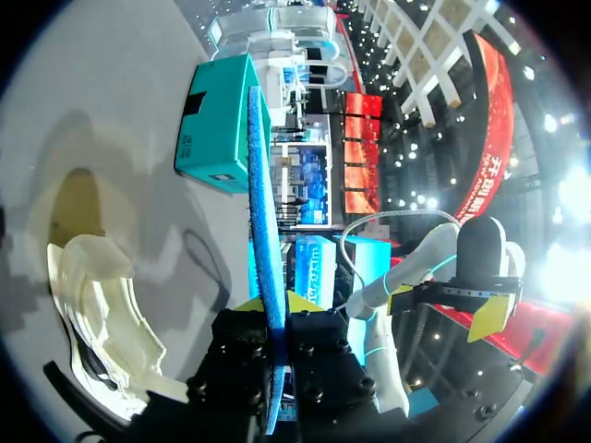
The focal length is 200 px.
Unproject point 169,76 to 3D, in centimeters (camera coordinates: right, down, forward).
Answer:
(-24.2, -29.3, 25.6)

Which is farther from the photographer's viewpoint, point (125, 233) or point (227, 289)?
point (227, 289)

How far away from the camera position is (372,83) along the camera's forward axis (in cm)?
569.8

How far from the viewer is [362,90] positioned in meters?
5.693

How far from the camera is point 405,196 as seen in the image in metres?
5.319

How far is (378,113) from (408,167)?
2.454 m

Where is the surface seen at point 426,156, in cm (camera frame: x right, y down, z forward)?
(394.3, -186.0, 439.4)

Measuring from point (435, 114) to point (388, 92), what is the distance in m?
2.554

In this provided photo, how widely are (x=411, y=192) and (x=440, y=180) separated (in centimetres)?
121.3

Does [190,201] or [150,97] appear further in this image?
[190,201]

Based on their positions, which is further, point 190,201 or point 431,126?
point 431,126

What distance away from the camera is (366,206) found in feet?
20.280

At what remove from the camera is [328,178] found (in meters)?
6.192

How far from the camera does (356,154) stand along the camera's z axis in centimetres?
615.8

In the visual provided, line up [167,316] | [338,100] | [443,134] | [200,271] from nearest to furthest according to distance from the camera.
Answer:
[167,316] < [200,271] < [443,134] < [338,100]

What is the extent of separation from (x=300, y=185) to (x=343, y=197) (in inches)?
57.22

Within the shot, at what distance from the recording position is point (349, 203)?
6232 millimetres

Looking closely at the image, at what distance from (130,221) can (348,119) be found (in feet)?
23.778

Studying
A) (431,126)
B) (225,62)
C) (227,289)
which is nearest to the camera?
(225,62)

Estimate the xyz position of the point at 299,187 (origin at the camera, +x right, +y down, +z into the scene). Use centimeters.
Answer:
(33.2, -105.8, 617.2)

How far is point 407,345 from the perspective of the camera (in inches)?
163.60

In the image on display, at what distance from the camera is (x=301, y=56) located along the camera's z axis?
393.7cm

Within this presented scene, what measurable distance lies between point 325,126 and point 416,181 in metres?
3.513
